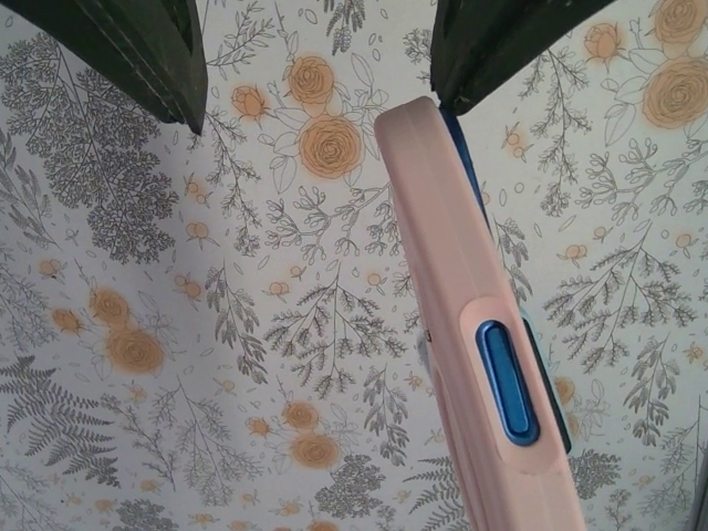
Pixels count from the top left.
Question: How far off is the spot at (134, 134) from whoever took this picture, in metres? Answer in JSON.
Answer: {"value_m": 0.288}

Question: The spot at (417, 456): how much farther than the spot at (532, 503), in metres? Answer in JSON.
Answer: {"value_m": 0.337}

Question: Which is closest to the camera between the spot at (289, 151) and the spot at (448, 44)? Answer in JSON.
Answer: {"value": "spot at (448, 44)"}

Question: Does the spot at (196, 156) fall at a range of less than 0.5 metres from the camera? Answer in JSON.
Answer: {"value": true}

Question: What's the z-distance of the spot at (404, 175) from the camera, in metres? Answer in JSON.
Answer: {"value_m": 0.081}

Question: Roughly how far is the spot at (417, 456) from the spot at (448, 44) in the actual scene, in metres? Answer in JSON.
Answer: {"value_m": 0.382}

